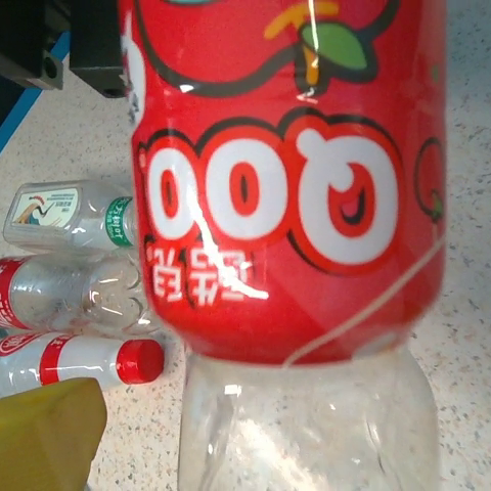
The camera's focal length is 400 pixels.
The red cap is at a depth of 11 in.
